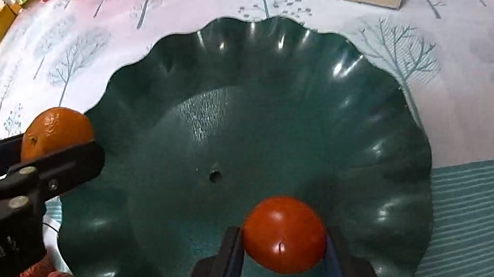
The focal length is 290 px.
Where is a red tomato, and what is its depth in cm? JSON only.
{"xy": [282, 234], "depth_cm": 10.4}
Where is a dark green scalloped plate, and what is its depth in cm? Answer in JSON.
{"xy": [233, 115], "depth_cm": 18.7}
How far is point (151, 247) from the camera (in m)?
0.16
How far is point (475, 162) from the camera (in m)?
0.17
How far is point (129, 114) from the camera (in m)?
0.19
